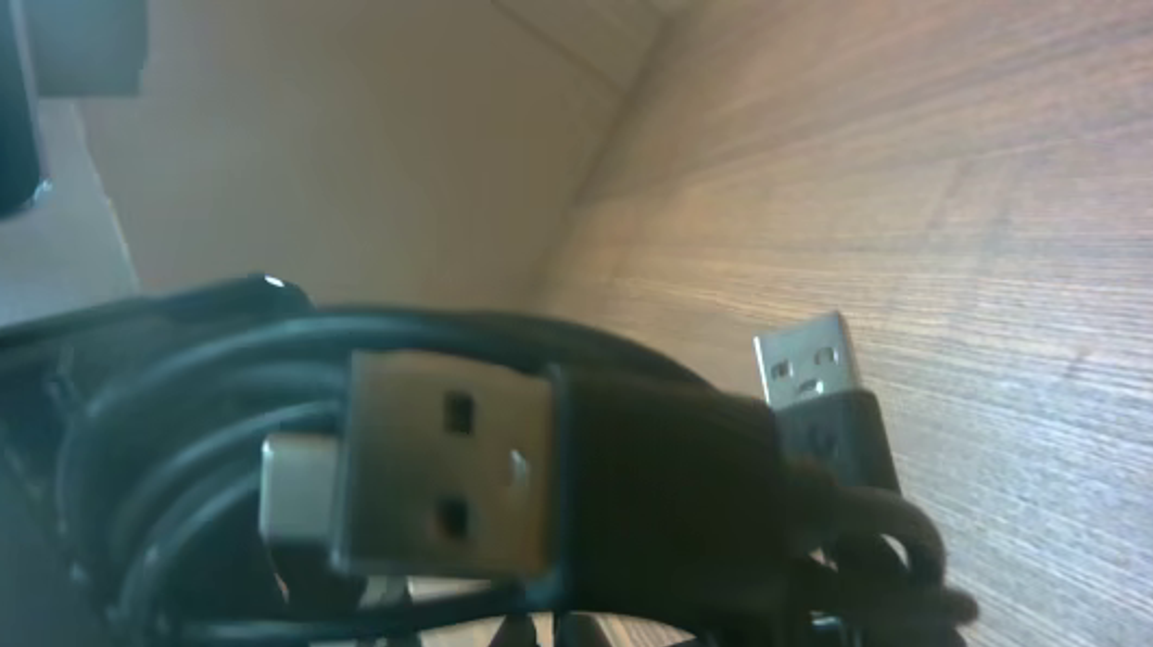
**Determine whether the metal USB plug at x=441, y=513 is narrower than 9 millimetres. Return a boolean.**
False

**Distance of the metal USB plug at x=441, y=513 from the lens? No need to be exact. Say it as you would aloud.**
Sixty-seven millimetres

